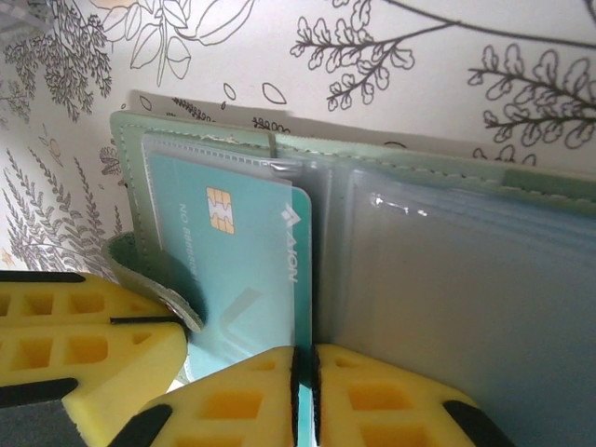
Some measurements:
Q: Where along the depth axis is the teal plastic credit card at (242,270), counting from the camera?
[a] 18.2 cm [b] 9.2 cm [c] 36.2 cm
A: b
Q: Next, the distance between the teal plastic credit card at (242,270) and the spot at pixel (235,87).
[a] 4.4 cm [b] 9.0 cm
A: a
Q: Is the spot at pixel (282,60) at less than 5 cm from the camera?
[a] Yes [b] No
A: b
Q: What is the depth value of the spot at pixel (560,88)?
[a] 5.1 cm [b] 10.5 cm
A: a
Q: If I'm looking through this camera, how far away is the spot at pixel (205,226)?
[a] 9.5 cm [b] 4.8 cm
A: a
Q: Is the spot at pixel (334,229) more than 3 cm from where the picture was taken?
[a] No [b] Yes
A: b
